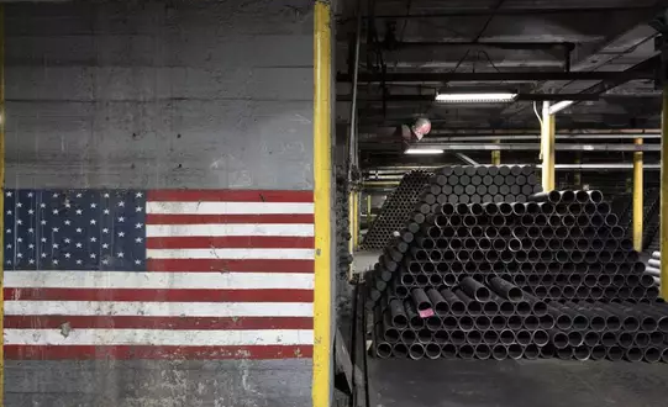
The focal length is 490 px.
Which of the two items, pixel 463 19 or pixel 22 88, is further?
pixel 463 19

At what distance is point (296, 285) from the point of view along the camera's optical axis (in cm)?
397

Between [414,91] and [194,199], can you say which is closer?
[194,199]

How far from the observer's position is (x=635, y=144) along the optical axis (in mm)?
14823

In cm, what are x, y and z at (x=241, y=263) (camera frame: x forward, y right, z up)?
(400, -74, -48)

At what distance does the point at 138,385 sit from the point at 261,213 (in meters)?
1.67

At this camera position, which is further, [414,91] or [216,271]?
[414,91]

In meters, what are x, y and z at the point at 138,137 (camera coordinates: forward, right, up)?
(4.06, -1.58, 0.54)

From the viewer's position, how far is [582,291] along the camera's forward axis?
260 inches

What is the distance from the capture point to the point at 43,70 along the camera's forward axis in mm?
4072

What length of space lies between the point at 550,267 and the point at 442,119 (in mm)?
7143

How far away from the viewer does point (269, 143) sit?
3.99 metres

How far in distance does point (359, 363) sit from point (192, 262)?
246 centimetres

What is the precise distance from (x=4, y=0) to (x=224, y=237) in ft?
8.50

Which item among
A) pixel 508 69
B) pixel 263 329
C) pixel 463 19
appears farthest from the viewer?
pixel 508 69

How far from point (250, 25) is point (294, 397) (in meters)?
3.00

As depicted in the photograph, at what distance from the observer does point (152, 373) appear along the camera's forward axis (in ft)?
13.2

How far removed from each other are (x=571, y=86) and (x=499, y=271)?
5.01 m

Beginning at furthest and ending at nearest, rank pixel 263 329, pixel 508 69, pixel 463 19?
pixel 508 69 > pixel 463 19 > pixel 263 329

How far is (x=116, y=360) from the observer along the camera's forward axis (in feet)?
13.2

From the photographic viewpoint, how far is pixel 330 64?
4.24 metres

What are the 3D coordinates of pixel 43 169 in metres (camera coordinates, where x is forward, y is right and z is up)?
(4.10, -2.35, 0.28)

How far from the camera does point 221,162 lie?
4024mm
